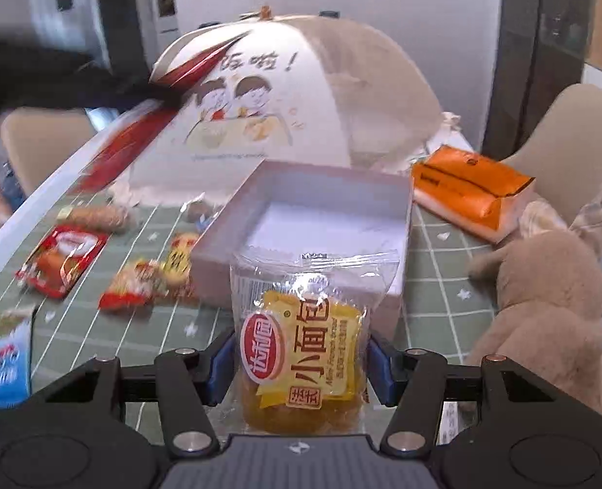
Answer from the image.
Between the red packet at (x=62, y=263) and the spot at (x=219, y=472), what's the distance in m? Reply in plain English. -> The distance is about 0.470 metres.
Depth reading at the spot at (x=524, y=77) in m? Reply in plain English. -> It's 1.386 metres away.
Camera-to-red packet at (x=62, y=263) range in m? Reply in plain English. -> 0.406 metres, roughly.
Would the open white box at (x=324, y=222) be farther from the viewpoint than the spot at (x=588, y=71)? -> No
From the viewpoint of this shot, is the green checked tablecloth at (x=67, y=324) under 0.86 metres away? -> Yes
